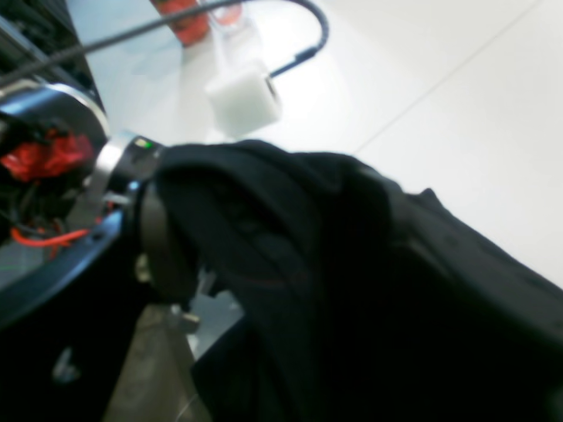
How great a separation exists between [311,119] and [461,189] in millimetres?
145

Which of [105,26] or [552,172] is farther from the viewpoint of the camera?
[105,26]

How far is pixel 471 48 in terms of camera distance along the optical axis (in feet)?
0.90

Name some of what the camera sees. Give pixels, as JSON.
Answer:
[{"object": "black cloth", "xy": [364, 282]}]

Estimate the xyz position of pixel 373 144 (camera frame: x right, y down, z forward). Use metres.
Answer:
(0.075, -0.055, 0.268)

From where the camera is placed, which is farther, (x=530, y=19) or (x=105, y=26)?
(x=105, y=26)

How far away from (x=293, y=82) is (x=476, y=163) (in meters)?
0.20

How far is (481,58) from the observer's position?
265 mm

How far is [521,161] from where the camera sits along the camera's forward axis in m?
0.22

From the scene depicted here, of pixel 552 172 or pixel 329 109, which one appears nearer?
pixel 552 172

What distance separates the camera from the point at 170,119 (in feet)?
1.32

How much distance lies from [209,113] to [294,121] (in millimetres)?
118

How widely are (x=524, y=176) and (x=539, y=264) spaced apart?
0.06 m

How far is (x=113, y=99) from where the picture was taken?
48.7 cm

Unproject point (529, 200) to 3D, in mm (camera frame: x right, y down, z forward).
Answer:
(154, -7, 205)

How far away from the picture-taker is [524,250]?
0.634ft

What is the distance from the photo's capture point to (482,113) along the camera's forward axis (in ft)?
0.80

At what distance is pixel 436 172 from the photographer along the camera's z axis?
236 millimetres
